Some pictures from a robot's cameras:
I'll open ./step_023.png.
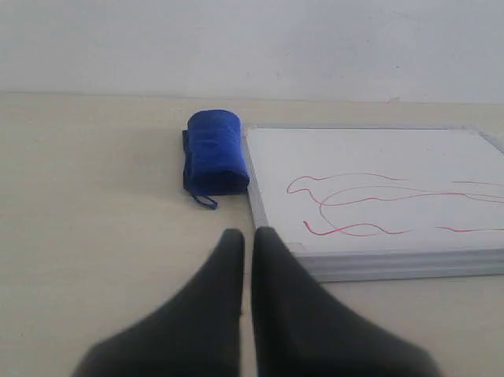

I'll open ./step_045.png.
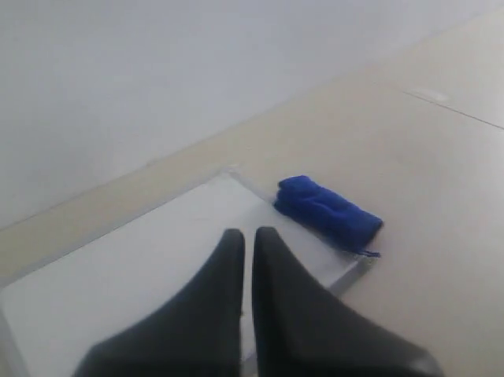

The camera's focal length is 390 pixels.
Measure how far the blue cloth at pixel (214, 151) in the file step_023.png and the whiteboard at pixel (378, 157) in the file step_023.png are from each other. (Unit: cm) I get 24 centimeters.
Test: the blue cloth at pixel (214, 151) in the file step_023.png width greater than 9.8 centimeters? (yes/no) no
